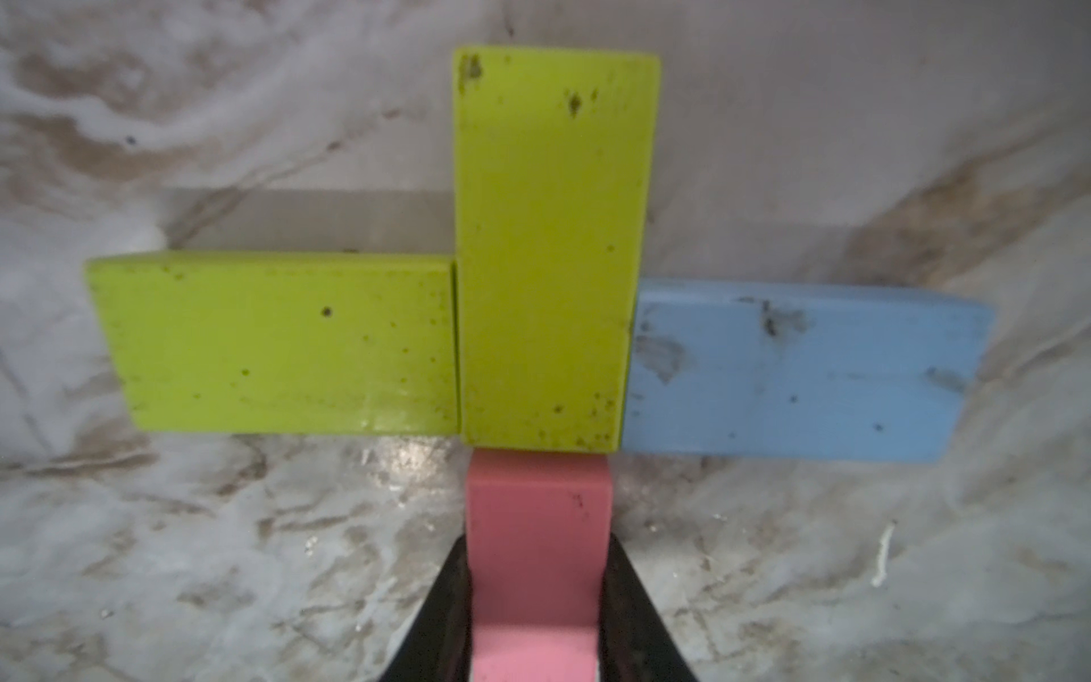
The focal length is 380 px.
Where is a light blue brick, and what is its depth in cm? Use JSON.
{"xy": [802, 371], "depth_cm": 6.6}
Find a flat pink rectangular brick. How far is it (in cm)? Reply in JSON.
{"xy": [537, 502], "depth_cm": 7.2}
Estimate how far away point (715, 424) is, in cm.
6.9
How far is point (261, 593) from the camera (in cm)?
10.1
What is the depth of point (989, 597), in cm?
10.0
